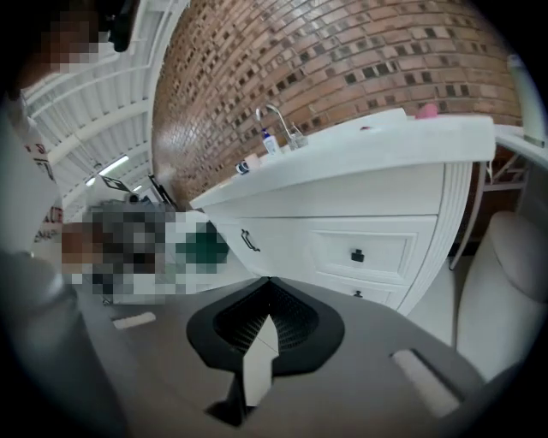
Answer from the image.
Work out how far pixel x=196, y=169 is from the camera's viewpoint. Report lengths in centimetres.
156.2 centimetres
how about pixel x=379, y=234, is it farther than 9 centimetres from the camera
yes
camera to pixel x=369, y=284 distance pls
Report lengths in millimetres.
296 millimetres
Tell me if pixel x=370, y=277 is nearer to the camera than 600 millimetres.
yes
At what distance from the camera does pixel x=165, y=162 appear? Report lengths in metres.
2.195 metres
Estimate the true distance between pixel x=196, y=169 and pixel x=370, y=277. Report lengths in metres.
2.002 metres
